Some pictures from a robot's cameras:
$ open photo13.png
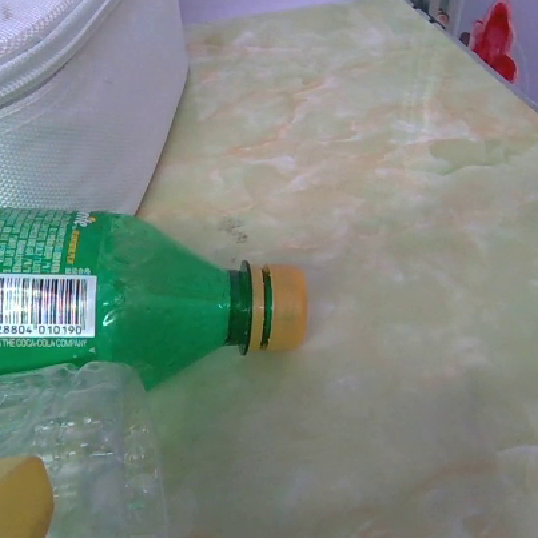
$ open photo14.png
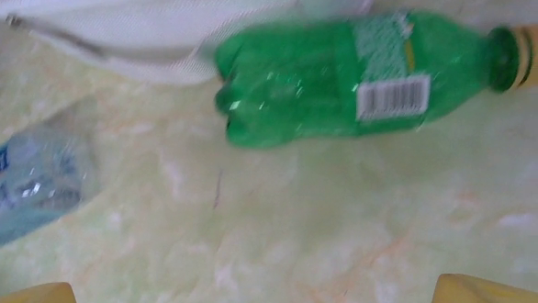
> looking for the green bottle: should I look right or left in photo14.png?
Right
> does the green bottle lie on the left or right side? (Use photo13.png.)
Left
